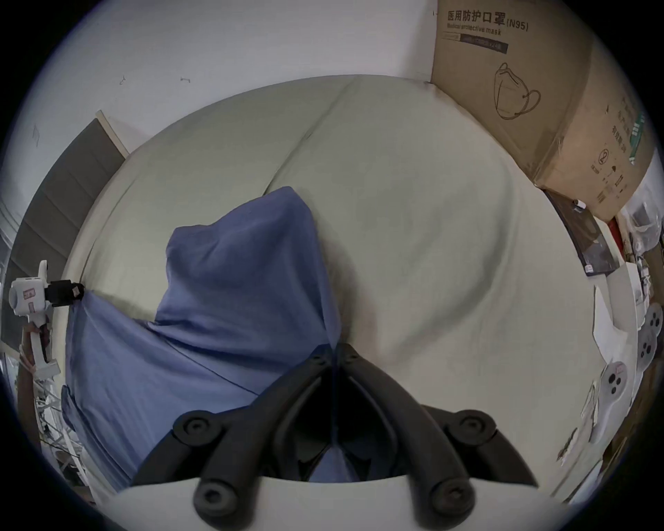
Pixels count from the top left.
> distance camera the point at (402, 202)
17 centimetres.
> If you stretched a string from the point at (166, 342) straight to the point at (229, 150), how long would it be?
28 centimetres.
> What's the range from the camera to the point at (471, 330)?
12 centimetres.
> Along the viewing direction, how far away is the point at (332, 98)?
32 centimetres.
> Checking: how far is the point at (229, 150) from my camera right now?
25 centimetres.
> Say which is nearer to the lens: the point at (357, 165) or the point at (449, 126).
The point at (357, 165).
